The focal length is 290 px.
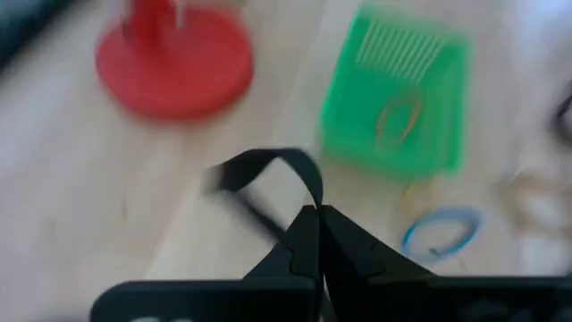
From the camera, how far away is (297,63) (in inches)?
12.94

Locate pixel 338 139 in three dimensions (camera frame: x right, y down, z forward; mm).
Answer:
(39, -20, 228)

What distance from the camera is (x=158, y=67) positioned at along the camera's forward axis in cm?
26.6

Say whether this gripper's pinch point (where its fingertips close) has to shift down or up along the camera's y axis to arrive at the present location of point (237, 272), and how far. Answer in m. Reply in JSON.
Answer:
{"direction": "down", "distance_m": 0.065}

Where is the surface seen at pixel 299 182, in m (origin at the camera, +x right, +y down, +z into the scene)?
(0.010, 0.016, 0.263)

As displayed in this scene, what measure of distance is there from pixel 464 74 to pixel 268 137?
0.19m

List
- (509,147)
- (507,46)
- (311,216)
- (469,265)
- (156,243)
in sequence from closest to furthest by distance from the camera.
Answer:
(311,216) → (156,243) → (469,265) → (509,147) → (507,46)

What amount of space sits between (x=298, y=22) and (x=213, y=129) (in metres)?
0.18

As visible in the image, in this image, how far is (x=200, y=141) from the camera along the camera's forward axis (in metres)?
0.27

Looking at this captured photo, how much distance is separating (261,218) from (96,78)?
0.22m

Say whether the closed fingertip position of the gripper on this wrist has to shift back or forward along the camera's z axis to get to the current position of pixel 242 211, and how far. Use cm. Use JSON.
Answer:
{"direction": "forward", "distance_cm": 13.6}

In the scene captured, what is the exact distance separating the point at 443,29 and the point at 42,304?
0.51m

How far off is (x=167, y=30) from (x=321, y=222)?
0.914 ft

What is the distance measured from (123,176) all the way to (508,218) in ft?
1.16

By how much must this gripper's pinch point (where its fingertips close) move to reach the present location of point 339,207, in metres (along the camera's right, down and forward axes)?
(0.035, 0.019, 0.148)

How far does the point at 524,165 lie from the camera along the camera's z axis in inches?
11.85

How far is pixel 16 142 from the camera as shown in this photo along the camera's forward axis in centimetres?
24.8

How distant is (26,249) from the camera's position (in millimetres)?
213

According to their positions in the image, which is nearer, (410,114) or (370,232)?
(370,232)

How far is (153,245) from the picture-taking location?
22.5 cm

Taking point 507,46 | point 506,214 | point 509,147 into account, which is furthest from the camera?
point 507,46

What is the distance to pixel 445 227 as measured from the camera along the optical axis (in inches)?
10.22

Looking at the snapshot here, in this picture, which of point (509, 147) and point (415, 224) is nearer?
point (415, 224)

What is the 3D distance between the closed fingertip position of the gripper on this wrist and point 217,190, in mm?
159

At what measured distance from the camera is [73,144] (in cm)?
25.4

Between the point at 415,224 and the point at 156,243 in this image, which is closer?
the point at 156,243

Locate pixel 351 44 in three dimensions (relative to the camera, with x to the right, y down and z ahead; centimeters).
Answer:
(6.5, -12.3, 29.6)
